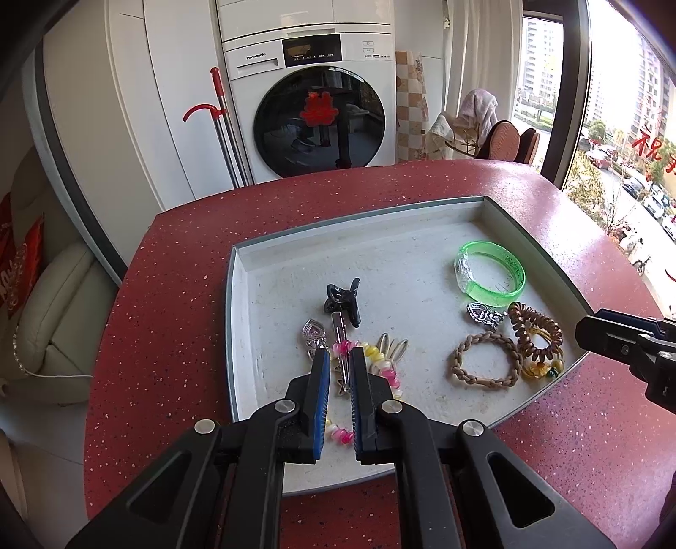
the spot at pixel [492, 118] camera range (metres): 0.62
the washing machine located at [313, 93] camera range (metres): 0.72
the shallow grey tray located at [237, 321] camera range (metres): 0.19
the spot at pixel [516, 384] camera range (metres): 0.15
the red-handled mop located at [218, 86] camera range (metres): 0.48
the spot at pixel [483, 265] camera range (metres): 0.23
